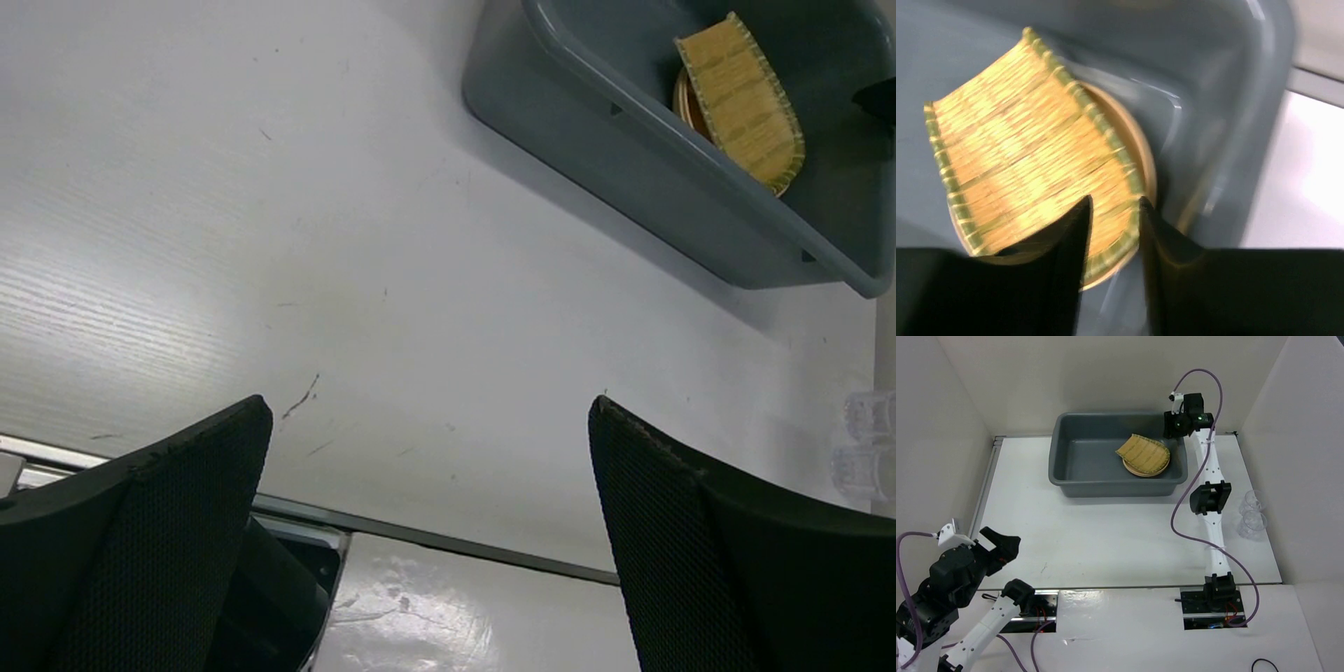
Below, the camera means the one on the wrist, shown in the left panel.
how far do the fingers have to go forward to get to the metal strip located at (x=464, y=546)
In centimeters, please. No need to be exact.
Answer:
7 centimeters forward.
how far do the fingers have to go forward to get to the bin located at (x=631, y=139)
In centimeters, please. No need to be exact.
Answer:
33 centimeters forward.
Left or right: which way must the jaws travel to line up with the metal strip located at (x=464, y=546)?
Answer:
Should be right.
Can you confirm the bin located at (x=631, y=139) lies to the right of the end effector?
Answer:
Yes.
